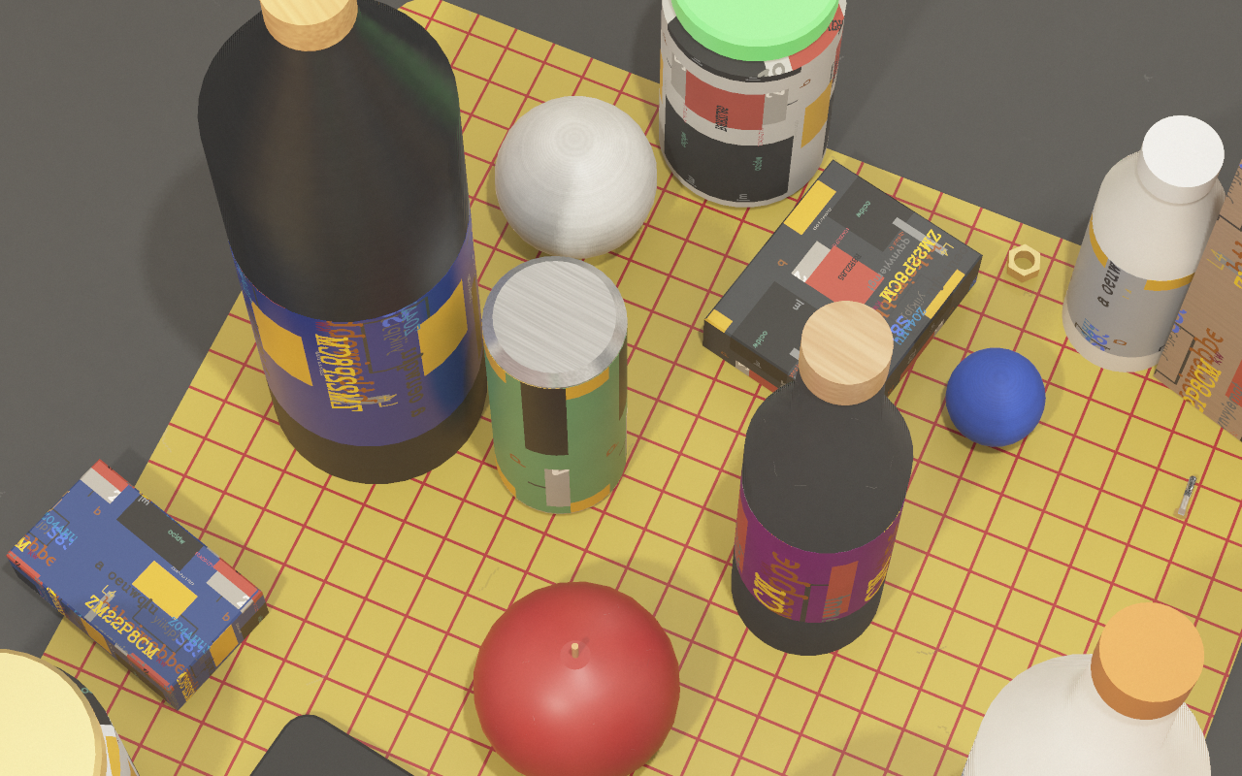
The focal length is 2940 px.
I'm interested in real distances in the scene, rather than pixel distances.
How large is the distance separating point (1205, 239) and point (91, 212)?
0.462m

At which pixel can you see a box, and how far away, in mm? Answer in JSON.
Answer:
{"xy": [138, 584], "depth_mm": 1140}

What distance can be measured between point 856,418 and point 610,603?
16.0cm

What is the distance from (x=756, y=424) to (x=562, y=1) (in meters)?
0.311

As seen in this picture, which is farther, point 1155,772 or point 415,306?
point 415,306

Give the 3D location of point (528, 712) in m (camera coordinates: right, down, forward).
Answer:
(-0.034, 0.119, 1.080)

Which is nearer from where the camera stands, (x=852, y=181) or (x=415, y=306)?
(x=415, y=306)

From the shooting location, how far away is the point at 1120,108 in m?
1.258

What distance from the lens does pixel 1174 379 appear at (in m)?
1.193

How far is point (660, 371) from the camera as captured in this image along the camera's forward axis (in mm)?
1206

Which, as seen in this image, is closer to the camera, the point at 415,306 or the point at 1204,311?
the point at 415,306

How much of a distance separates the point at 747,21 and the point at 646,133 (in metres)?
0.143

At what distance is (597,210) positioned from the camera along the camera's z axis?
3.859ft

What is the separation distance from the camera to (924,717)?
114.7 centimetres

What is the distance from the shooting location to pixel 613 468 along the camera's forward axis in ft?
3.806

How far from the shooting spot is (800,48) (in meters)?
1.124

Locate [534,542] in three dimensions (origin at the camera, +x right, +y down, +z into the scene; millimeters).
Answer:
(-35, 62, 1176)

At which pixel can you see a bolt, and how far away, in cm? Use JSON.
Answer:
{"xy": [1186, 499], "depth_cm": 117.9}

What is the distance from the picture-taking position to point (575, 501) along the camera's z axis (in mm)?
1165
